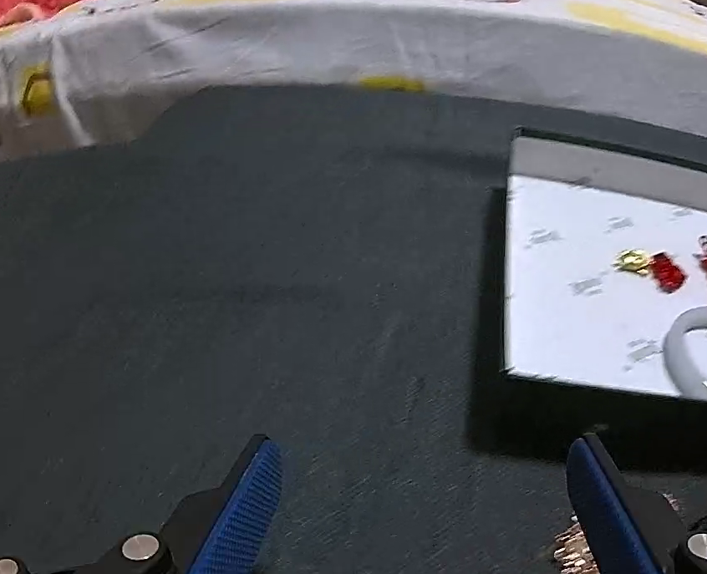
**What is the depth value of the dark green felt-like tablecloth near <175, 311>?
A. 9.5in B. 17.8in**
A

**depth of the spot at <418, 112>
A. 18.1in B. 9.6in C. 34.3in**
A

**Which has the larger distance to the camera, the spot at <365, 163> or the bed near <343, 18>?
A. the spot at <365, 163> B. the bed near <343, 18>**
B

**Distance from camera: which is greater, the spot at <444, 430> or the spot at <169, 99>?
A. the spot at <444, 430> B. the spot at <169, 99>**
B

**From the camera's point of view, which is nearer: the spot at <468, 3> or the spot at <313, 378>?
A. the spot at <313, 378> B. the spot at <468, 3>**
A

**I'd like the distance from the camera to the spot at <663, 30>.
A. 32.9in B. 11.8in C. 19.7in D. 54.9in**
C

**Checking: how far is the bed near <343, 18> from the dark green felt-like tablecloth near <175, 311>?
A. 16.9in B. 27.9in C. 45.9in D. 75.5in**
A

